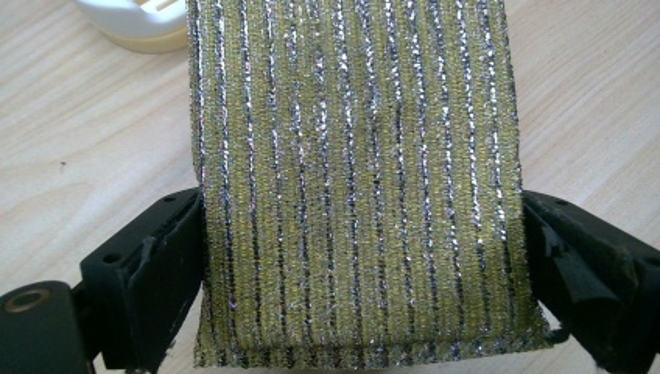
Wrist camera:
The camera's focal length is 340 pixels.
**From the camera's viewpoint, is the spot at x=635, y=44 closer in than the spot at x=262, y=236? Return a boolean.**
False

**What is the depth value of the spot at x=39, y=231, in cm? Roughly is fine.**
13 cm.

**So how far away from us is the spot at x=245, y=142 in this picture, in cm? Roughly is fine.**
8 cm.

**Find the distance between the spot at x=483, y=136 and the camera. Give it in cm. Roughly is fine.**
8 cm.

